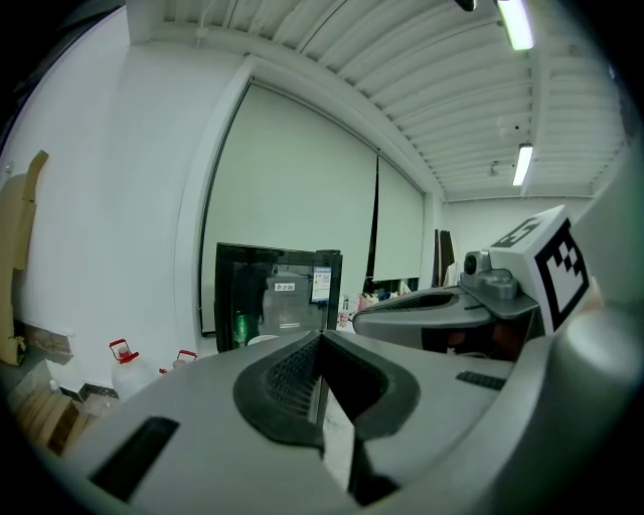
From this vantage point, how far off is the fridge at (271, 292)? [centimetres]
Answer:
40.5
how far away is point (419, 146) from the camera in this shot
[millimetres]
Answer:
1795
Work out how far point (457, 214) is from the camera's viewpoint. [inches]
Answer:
108.5
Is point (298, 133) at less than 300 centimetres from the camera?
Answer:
yep
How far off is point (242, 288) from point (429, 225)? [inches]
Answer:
131.4
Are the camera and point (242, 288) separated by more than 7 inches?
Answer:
yep
